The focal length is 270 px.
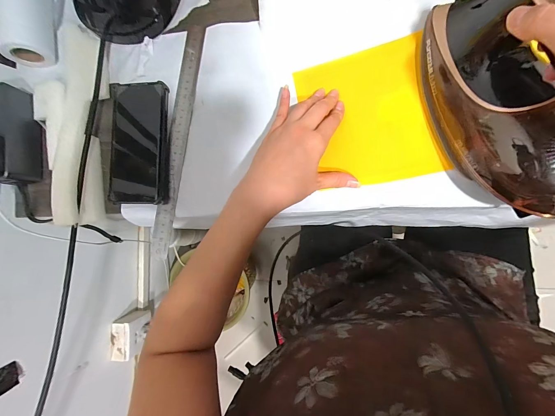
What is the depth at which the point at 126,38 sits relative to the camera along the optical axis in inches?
14.79

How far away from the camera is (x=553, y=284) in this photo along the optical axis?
0.916 metres

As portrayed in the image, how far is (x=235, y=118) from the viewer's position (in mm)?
364

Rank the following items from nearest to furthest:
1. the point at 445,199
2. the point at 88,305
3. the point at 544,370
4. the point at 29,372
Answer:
the point at 544,370 → the point at 445,199 → the point at 29,372 → the point at 88,305

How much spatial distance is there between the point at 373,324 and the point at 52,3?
0.592 metres

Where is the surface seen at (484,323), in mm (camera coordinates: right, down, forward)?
(163, 91, 212)

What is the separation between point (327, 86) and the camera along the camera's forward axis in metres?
0.348

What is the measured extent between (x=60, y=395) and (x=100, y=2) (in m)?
0.669

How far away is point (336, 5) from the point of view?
348mm

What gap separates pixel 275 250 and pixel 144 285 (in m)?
0.499

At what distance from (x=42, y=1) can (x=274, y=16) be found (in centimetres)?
32.7

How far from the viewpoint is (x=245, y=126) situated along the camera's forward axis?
0.365 meters

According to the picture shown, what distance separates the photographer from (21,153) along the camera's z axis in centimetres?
38.7

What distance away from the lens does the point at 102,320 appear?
0.607m

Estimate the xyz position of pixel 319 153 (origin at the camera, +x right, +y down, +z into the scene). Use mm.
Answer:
(44, -57, 283)

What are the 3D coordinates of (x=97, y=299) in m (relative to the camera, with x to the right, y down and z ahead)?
(-0.396, 0.201, 0.589)

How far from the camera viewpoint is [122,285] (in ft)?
2.158

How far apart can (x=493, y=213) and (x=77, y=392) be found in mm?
801

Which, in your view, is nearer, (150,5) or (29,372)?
(150,5)

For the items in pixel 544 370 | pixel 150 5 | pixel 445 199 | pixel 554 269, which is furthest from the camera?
pixel 554 269

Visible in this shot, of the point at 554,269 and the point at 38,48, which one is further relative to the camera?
the point at 554,269

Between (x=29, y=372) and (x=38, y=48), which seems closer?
(x=38, y=48)

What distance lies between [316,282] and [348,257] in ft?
0.224
